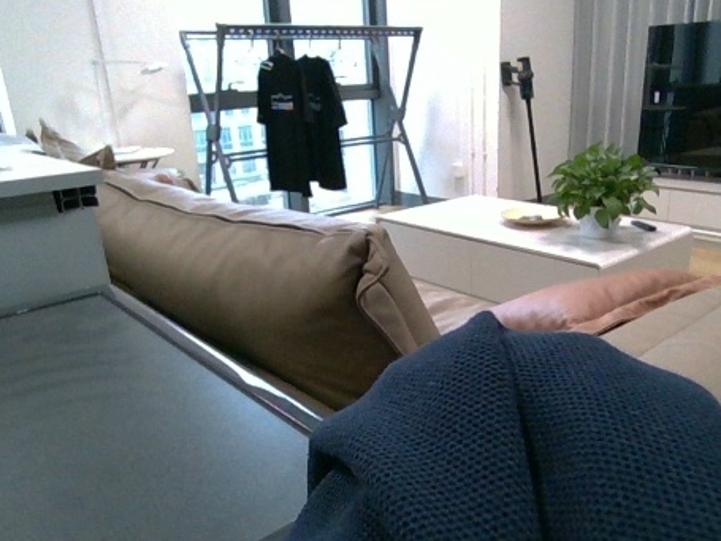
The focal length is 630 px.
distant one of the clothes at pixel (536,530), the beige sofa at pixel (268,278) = The beige sofa.
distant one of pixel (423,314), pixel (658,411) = Pixel (423,314).
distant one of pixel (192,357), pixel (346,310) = Pixel (346,310).
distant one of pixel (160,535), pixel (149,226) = Pixel (149,226).
